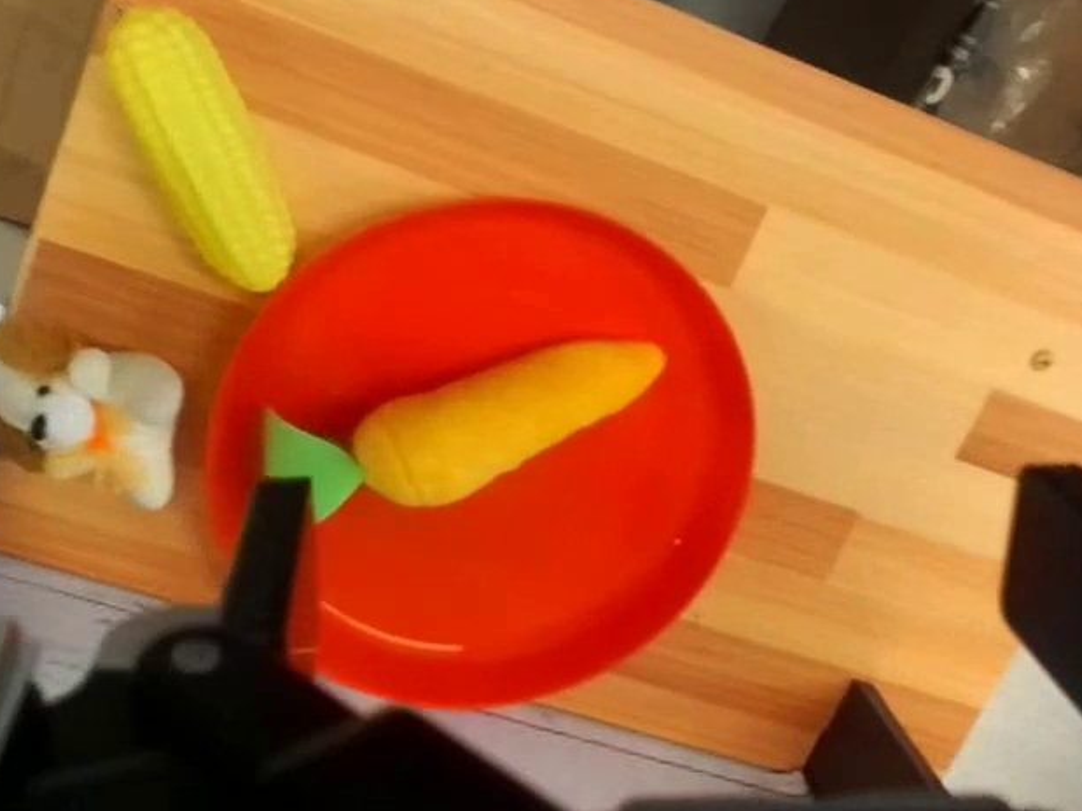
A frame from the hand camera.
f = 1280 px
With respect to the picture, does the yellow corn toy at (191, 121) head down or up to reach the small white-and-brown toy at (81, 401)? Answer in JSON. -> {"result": "down"}
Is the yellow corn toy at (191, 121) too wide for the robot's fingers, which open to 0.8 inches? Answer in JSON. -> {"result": true}
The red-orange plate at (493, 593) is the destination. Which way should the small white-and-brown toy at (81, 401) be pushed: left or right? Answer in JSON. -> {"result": "right"}
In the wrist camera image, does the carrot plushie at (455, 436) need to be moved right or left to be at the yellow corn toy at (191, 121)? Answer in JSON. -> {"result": "left"}
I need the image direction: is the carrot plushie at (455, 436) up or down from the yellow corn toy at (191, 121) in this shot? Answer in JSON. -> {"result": "down"}
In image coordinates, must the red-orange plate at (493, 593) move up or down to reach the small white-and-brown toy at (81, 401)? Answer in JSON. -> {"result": "up"}
